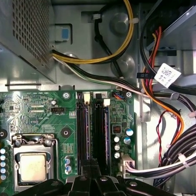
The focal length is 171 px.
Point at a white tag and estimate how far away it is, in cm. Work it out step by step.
Location: (168, 73)
Edge pixels: (158, 70), (175, 81)
Apparent size = sqrt((175 - 158)^2 + (81 - 70)^2) = 20 px
Physical size: about 1.3 cm
Distance from the camera = focal length * physical size / apparent size = 171 * 1.3 / 20 = 11.1 cm
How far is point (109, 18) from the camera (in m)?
0.209
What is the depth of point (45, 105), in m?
0.198
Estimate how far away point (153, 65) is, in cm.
16.2
